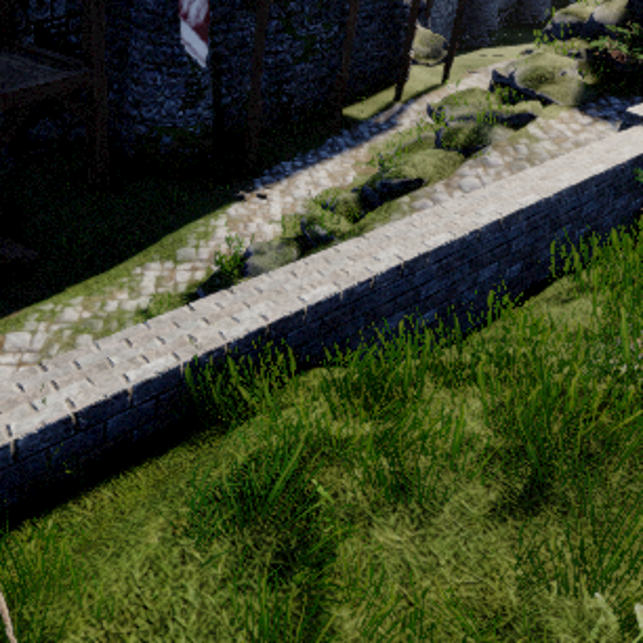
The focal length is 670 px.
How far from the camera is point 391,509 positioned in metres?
3.66

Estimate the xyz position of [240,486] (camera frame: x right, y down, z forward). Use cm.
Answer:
(-44, 84, 362)

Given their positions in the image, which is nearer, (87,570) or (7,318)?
(87,570)

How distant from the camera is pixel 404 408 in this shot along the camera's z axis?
447 centimetres

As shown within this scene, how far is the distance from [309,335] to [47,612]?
275cm

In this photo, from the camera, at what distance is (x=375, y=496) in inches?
138

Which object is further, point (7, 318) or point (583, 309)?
point (7, 318)

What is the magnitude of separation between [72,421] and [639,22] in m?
19.7

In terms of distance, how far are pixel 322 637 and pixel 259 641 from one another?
28cm

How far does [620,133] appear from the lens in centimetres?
912

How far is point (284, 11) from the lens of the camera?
61.4 ft

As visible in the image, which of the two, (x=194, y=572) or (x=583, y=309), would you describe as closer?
(x=194, y=572)

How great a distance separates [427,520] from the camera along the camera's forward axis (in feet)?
12.0

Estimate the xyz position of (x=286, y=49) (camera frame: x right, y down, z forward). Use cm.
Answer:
(-105, -813, 1919)

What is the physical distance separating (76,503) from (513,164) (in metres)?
12.2

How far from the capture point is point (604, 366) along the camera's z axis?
4735mm

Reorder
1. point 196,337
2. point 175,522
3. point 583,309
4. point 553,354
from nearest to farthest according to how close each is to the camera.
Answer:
point 175,522
point 196,337
point 553,354
point 583,309

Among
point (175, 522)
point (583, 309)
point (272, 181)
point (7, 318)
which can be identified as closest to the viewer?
point (175, 522)

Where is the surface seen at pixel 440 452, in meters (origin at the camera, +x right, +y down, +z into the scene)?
(0.58, 0.64, 3.67)

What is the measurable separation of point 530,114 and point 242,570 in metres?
14.7

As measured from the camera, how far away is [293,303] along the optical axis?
5.02 metres

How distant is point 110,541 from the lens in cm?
338

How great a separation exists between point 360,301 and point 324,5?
1769 centimetres
